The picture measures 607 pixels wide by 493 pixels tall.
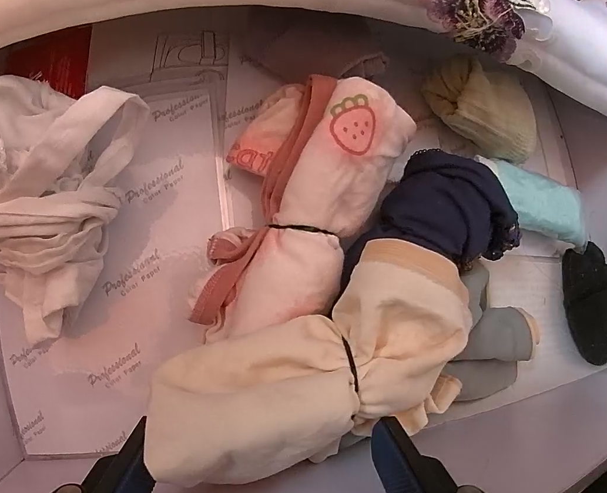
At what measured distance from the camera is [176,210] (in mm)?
219

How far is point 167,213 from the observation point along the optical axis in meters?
0.217

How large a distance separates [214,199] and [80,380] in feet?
0.484

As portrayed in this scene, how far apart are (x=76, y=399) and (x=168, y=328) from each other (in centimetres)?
8.4

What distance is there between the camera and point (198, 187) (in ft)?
0.732

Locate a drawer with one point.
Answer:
[511, 431]

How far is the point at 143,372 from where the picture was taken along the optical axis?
0.201 meters

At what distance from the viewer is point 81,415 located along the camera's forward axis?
7.37 inches

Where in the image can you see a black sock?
(593, 307)

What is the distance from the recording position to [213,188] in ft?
0.736

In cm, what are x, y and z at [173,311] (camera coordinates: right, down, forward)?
(-8.0, 3.9, 21.0)

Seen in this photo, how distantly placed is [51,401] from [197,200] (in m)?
0.169

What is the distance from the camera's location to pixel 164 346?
0.675 feet

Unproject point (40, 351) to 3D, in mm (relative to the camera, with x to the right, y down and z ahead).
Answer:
(-175, 62, 188)

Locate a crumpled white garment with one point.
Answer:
[35, 190]

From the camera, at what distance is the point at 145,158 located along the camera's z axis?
21.9 centimetres
